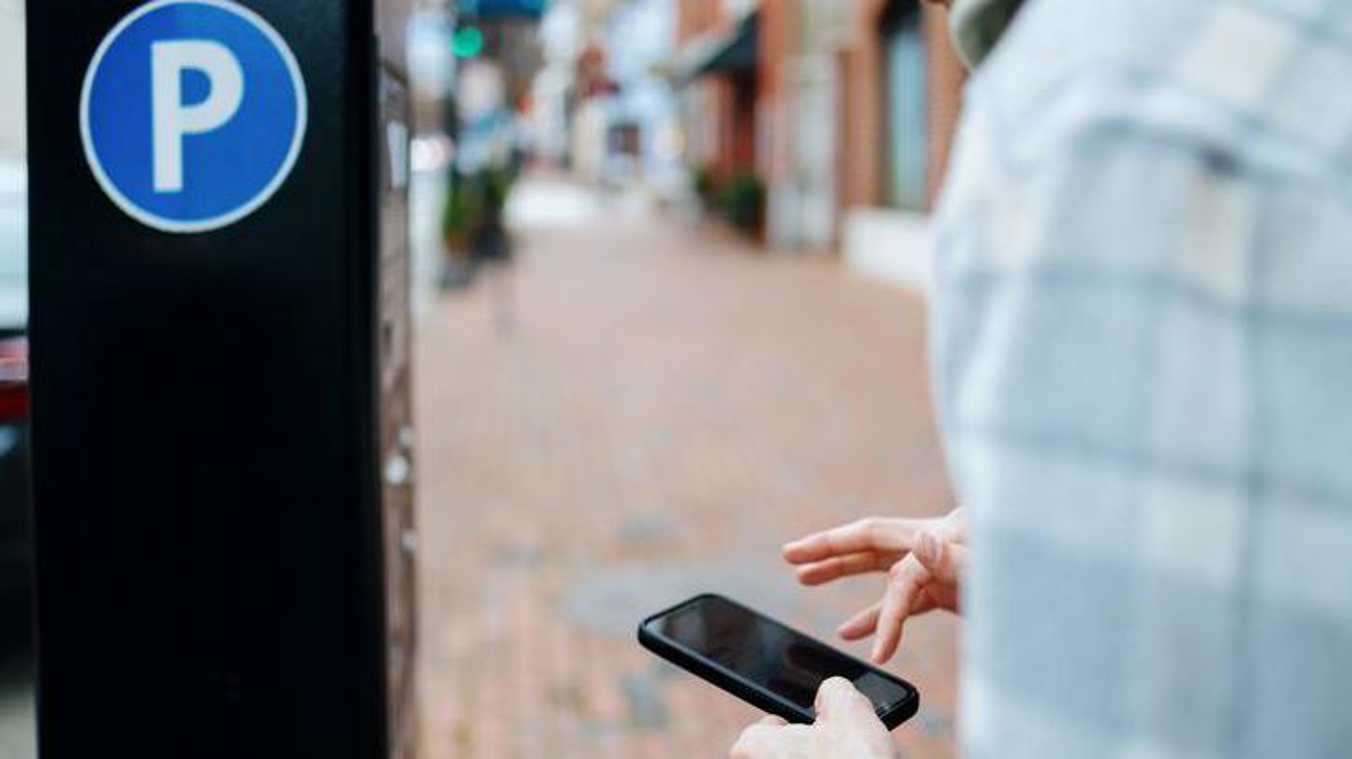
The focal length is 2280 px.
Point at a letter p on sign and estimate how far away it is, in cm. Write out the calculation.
Position in the image: (182, 113)
Edge pixels: (159, 191), (208, 42)
Span in the image = √((208 - 159)² + (191 - 42)²) = 157 px
Physical span ≈ 8.5 cm
Distance from the camera = focal length · physical span / span in the image = 2280 · 8.5 / 157 = 123.4 cm
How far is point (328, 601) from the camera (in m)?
1.26
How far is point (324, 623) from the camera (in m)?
1.26
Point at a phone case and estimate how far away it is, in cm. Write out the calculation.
Position in the image: (750, 687)
Edge pixels: (638, 634), (911, 716)
Span in the image = √((911 - 638)² + (716 - 634)²) = 285 px
Physical span ≈ 14.4 cm
Distance from the camera = focal length · physical span / span in the image = 2280 · 14.4 / 285 = 115.2 cm
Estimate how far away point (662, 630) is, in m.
1.20
